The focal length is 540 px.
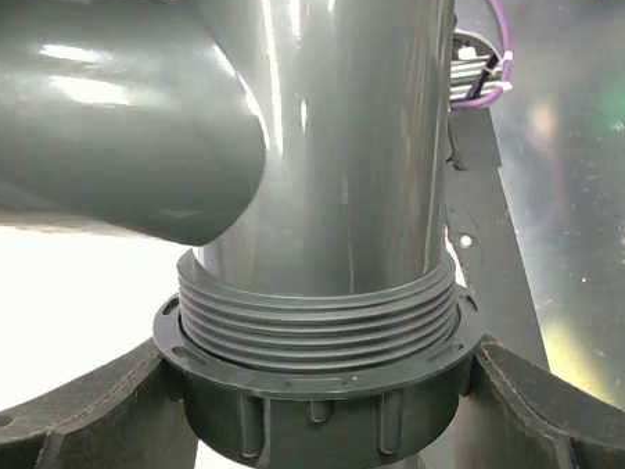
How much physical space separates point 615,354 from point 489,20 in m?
0.362

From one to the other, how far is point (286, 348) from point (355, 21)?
5.3cm

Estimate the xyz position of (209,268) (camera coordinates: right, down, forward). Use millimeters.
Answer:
(-19, 6, 101)

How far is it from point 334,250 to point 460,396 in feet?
0.151

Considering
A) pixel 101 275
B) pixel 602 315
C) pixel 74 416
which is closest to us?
pixel 74 416

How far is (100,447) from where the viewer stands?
82 millimetres

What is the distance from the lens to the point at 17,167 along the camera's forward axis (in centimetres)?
8.4

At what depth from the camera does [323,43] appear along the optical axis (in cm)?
8.1

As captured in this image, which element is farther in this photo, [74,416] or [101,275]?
[101,275]

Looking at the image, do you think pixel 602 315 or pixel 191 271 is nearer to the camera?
pixel 191 271

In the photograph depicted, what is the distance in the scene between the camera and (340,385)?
8.8 cm

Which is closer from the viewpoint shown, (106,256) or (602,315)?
(602,315)

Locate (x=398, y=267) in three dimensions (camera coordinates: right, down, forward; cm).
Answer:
(1.5, 0.6, 9.5)

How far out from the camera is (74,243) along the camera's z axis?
1.772ft

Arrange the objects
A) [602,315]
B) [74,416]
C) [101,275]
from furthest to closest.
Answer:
[101,275] → [602,315] → [74,416]

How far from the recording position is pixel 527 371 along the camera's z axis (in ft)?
0.312

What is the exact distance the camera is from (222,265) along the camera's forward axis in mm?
98

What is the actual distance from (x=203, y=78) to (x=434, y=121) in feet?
0.130

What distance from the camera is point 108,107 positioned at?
0.084 m

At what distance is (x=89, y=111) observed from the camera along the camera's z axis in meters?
0.084

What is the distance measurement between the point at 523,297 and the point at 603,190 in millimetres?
132

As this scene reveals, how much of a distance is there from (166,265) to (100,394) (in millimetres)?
439

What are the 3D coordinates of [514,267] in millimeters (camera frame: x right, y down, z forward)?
(182, 29, 475)
